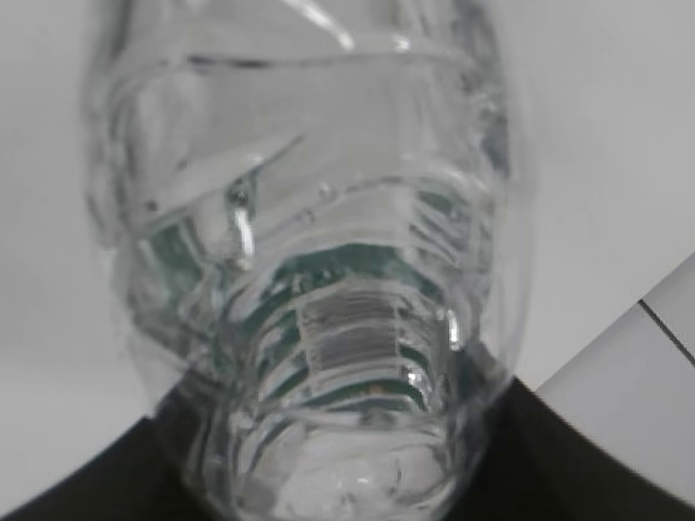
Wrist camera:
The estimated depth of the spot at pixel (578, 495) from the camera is 7.0 centimetres.
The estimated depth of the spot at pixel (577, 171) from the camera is 32.6 centimetres.
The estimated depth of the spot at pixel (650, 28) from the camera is 27.6 centimetres.
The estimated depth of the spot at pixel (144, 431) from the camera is 8.6 centimetres.
